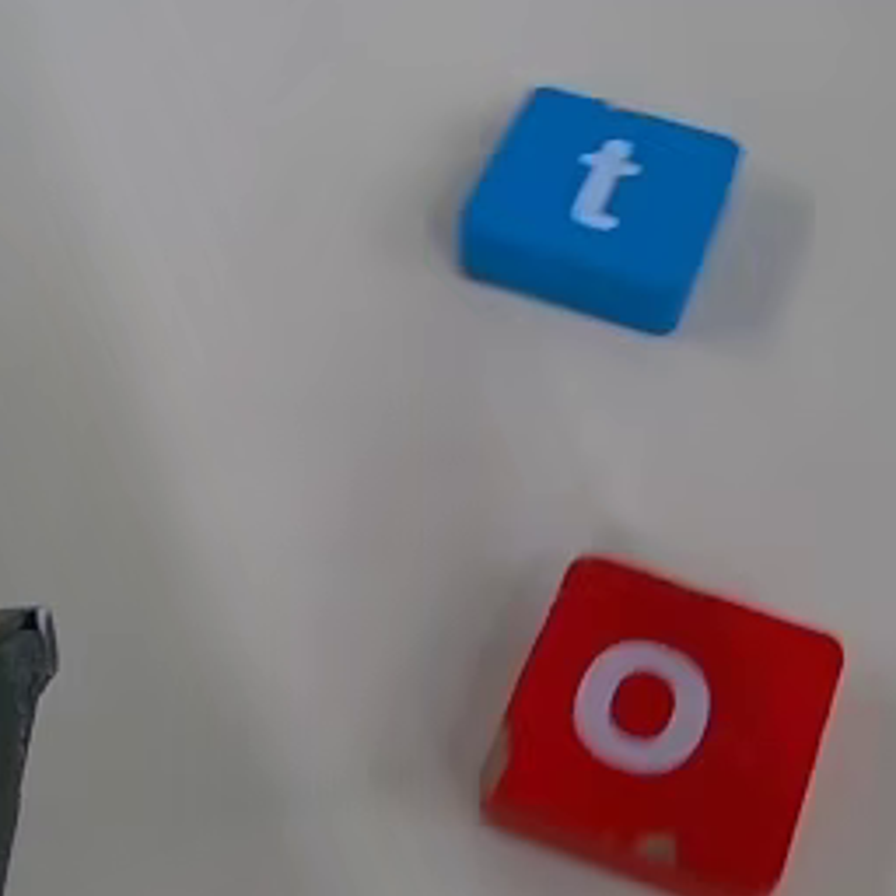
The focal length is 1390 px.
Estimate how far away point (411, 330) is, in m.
0.180
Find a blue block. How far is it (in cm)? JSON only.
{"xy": [593, 215], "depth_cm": 17.7}
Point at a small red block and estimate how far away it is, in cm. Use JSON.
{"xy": [670, 705], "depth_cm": 14.2}
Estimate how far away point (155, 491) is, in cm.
16.8
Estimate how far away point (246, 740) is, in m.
0.149
